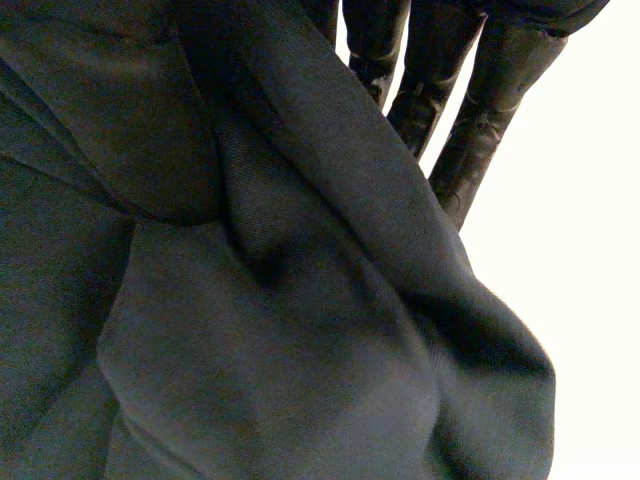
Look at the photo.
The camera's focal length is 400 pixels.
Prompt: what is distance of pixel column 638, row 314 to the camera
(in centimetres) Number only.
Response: 37.9

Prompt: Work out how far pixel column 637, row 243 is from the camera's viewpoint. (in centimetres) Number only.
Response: 38.6

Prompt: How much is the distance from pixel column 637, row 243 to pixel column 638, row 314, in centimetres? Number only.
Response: 6.9

